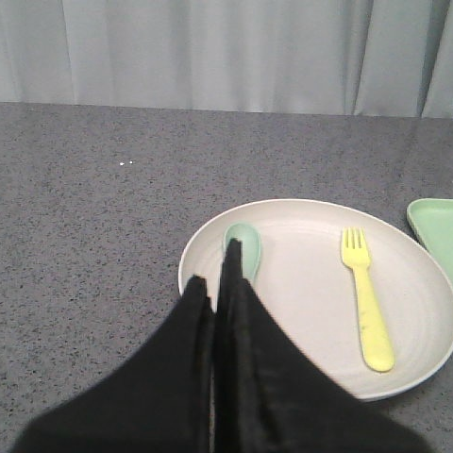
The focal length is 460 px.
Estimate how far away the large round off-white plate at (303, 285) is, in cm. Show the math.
Physical size ≈ 22.1 cm
Edge pixels: (217, 216), (448, 356)
Size in the image = √((448 - 217)² + (356 - 216)²) = 270 px
Distance = focal length × physical size / size in the image = 460 × 22.1 / 270 = 37.7 cm
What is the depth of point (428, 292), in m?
0.393
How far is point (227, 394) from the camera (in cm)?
8.6
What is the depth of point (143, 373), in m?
0.071
